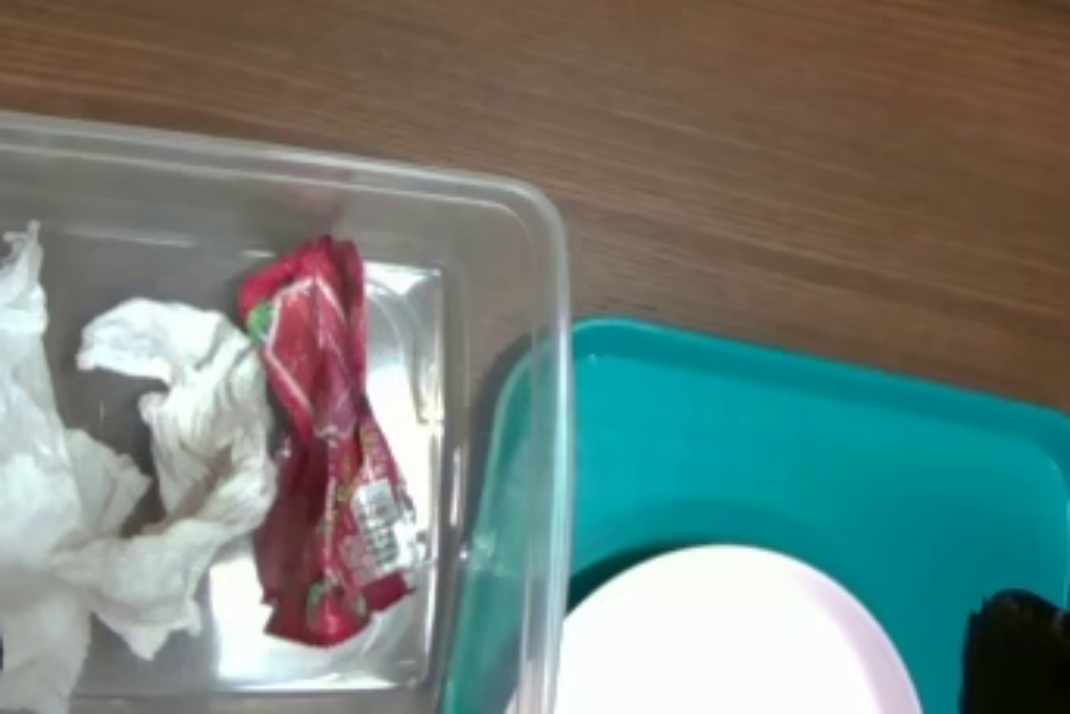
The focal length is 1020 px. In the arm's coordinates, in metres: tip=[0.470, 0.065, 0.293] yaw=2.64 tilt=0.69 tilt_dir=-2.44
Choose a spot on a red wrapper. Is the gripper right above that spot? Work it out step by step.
Red wrapper: at (333, 540)
Going straight down, the gripper lands at: (264, 501)
Error right in the image ≈ 0.024 m
Error up in the image ≈ -0.012 m
Image right, in the arm's axes = (cos(yaw), sin(yaw)) = (cos(2.64), sin(2.64)) = (-0.877, 0.481)
Image up, in the arm's axes = (-sin(yaw), cos(yaw)) = (-0.481, -0.877)
Move = error right · image right + error up · image up = 0.024 · (-0.877, 0.481) + (-0.012) · (-0.481, -0.877) = (-0.015, 0.022) m
Target = tip + move = (0.470, 0.065) + (-0.015, 0.022) = (0.455, 0.087) m
Length of the move = √((-0.015)² + 0.022²) = 0.027 m
Lined up (within 0.02 m)? 0.027 ≥ 0.02, so no
